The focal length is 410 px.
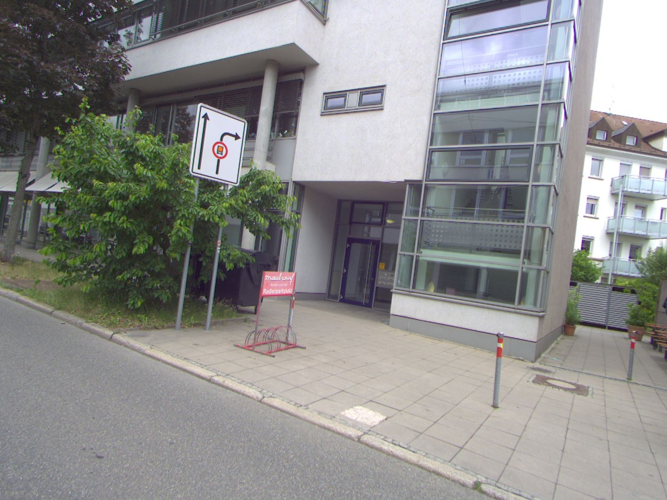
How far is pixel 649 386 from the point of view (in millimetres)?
7664

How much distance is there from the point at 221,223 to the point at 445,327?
5.74m

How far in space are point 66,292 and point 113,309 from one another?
1455mm

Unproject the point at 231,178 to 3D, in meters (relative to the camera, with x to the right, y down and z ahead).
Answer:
(-1.80, -1.20, 7.29)

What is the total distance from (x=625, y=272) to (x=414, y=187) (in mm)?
29108

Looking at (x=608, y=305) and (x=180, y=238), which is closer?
(x=180, y=238)

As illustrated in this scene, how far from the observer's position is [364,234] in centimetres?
1696

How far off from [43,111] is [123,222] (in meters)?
8.99

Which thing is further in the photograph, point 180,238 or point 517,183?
point 517,183

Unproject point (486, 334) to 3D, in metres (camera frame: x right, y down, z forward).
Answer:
(3.45, 1.84, 9.20)

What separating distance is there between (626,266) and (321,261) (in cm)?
2866

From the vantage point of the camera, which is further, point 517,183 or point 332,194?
point 332,194

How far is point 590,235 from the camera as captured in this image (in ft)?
108

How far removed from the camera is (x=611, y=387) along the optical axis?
714 cm

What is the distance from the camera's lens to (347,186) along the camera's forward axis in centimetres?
1234

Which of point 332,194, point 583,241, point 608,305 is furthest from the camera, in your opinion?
point 583,241

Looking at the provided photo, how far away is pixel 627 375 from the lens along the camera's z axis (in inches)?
334

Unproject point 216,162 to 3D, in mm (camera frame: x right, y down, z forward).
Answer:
(-2003, -1440, 7109)

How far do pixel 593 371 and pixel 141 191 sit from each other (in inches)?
368

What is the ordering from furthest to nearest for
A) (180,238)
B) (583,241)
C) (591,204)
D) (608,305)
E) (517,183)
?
(583,241)
(591,204)
(608,305)
(517,183)
(180,238)

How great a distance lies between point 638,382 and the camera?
7.89 m

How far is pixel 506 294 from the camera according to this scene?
11.5 metres

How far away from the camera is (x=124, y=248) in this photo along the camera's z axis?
6896mm
